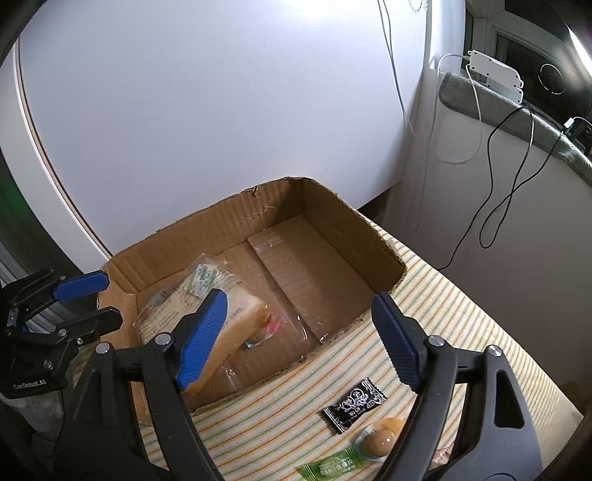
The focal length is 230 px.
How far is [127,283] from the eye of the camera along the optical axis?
0.204 metres

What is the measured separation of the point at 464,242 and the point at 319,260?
0.454m

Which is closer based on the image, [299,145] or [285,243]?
[285,243]

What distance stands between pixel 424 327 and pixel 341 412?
11.5 cm

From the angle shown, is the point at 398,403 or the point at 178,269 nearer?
the point at 398,403

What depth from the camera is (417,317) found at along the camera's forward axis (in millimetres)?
197

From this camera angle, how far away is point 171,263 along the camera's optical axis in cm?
23.0

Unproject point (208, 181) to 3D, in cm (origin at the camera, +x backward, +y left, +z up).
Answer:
(-23.6, 9.8, 5.8)

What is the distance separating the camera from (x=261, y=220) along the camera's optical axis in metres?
0.269

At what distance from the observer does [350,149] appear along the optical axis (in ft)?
1.192

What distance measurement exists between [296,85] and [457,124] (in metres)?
0.365

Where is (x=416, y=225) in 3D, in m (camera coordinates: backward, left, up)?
(-0.580, -0.337, 0.025)

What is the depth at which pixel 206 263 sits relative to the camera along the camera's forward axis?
0.192 meters

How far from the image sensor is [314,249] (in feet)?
0.844

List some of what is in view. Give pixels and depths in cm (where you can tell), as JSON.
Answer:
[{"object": "jelly cup", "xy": [379, 439]}, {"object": "open cardboard box", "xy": [374, 241], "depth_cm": 19.5}, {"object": "black sachet", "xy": [353, 405], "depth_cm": 14.2}, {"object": "green packet", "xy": [333, 466]}, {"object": "striped cloth", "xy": [444, 303], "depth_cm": 20.0}]

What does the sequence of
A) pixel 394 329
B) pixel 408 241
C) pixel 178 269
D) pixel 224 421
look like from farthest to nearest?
pixel 408 241 → pixel 178 269 → pixel 224 421 → pixel 394 329

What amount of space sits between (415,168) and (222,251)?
495 mm

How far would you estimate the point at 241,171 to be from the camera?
10.16 inches
